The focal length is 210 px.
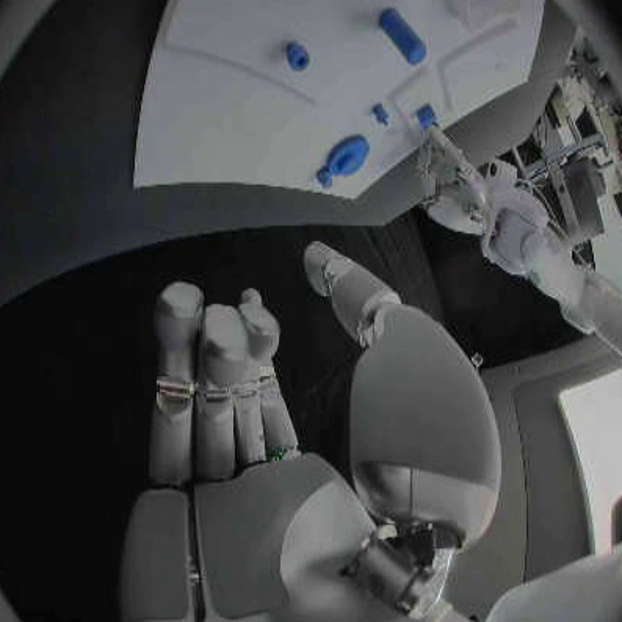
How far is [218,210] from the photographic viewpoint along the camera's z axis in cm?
25.6

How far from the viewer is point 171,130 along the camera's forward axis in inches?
4.69

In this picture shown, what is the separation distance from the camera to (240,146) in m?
0.17

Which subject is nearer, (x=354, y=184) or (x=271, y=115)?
(x=271, y=115)

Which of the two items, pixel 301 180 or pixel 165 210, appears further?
pixel 301 180

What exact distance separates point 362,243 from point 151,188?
4.139 feet

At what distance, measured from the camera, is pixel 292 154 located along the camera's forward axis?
0.22m

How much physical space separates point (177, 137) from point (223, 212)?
5.40 inches

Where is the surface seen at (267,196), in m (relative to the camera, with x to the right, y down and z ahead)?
(-0.062, -0.135, 0.289)

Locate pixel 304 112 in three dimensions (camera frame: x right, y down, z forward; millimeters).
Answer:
(-4, -154, 172)

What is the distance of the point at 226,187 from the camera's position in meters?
0.22

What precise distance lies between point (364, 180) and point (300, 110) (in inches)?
9.39

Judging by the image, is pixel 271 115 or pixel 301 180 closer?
pixel 271 115

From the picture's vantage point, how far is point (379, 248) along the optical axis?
1.49 meters

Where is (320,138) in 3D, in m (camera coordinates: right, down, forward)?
(0.012, -0.161, 0.218)

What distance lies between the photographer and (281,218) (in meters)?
0.38

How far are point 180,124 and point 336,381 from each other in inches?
32.26

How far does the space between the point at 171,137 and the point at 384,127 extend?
25.1cm

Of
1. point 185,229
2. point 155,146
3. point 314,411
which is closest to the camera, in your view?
point 155,146

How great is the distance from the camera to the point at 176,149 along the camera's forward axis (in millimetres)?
136

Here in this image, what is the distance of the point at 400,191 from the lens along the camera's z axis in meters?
0.53

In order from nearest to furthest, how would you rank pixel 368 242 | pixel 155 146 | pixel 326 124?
pixel 155 146
pixel 326 124
pixel 368 242

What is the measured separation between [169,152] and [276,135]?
0.335ft
